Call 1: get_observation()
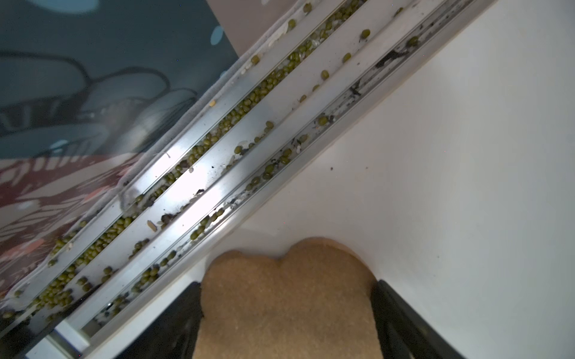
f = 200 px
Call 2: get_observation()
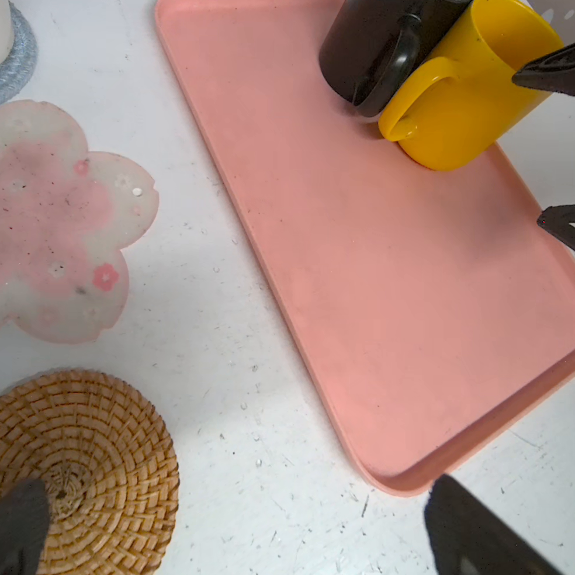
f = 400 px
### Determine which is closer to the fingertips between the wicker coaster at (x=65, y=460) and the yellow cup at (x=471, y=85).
the wicker coaster

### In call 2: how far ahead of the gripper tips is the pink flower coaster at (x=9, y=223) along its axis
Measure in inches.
6.1 in

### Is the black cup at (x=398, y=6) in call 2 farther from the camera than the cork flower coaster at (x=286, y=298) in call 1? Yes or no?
yes

